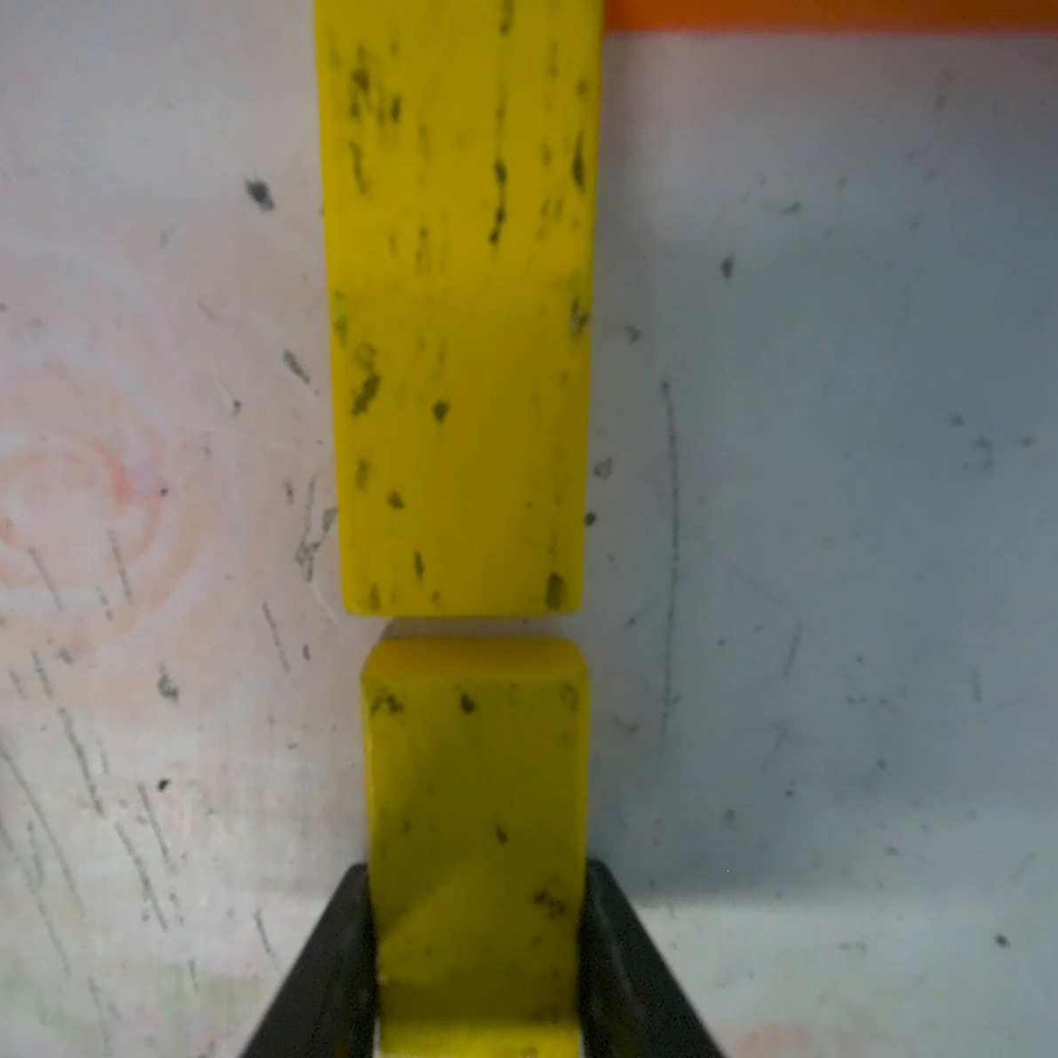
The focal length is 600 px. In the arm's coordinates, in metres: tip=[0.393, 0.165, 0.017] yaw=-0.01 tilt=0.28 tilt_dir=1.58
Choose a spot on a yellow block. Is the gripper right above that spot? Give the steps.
Yellow block: pixel (457, 85)
Spot straight below the gripper: (463, 886)
Offset right in the picture ~ -0.002 m
Offset up in the picture ~ 0.100 m
Picture right, in the arm's axes = (cos(yaw), sin(yaw)) = (cos(-0.01), sin(-0.01)) = (1.000, -0.010)
Picture up, in the arm's axes = (-sin(yaw), cos(yaw)) = (0.010, 1.000)
Move = offset right * picture right + offset up * picture up = -0.002 * (1.000, -0.010) + 0.100 * (0.010, 1.000) = (-0.001, 0.100) m
Target = tip + move = (0.393, 0.165) + (-0.001, 0.100) = (0.392, 0.265) m
Length of the move = sqrt((-0.001)**2 + 0.100**2) = 0.100 m
Lined up (within 0.02 m)? 0.100 >= 0.02, so no
